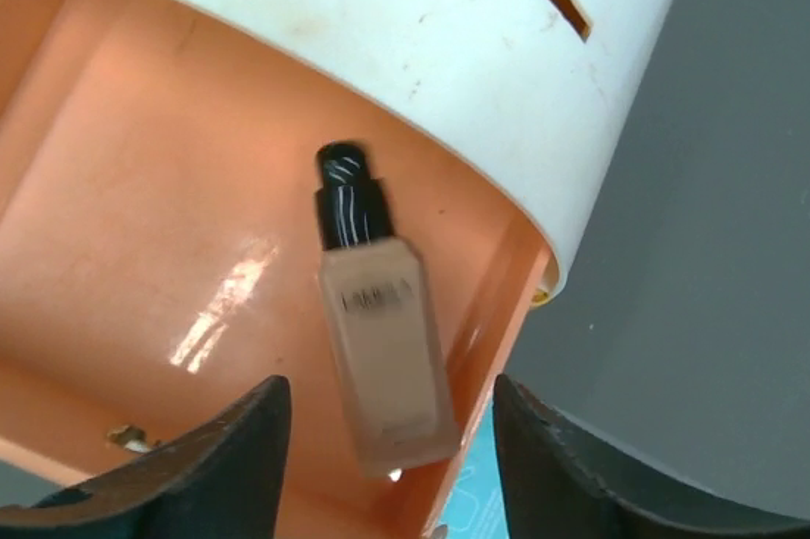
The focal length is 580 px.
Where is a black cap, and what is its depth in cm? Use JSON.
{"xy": [355, 219], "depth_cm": 18.9}
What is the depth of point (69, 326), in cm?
19.1
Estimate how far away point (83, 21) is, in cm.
19.0
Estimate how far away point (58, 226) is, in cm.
19.0
